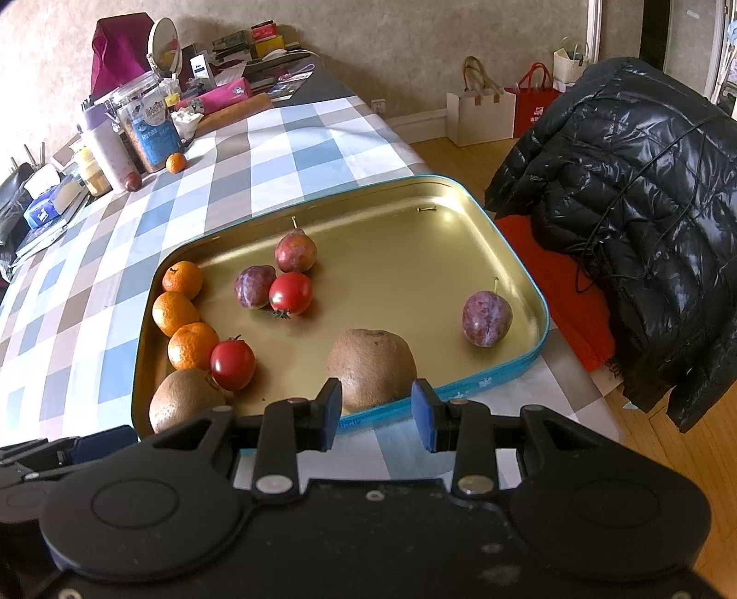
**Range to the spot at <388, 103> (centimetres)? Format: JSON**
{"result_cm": 164.0}

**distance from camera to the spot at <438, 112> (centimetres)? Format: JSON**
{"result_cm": 173.4}

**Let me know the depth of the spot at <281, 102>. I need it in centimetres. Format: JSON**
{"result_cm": 63.1}

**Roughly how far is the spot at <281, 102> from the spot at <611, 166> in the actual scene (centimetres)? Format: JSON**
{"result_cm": 67.6}

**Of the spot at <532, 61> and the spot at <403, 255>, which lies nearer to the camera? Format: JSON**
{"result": "spot at <403, 255>"}

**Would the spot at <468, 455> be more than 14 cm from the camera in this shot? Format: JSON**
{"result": false}

